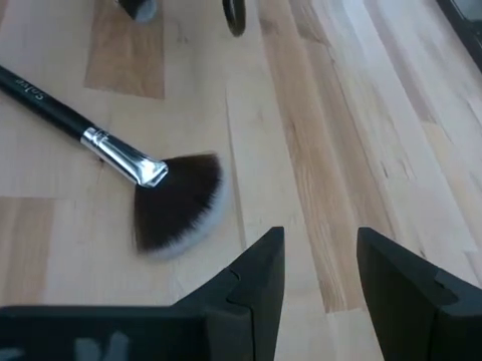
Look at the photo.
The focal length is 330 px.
Prompt: Should the hand be moved left or right to match up with the silver ferrule?
Response: Left

Prompt: How far left or right of the fingertips is the fan-headed makeup brush at [181, 184]? (Unit: inches)
Response: Left 2.9 inches

Prompt: In the approach direction, what's the distance between the fingertips and the silver ferrule? (Unit: inches)
Response: About 2.7 inches

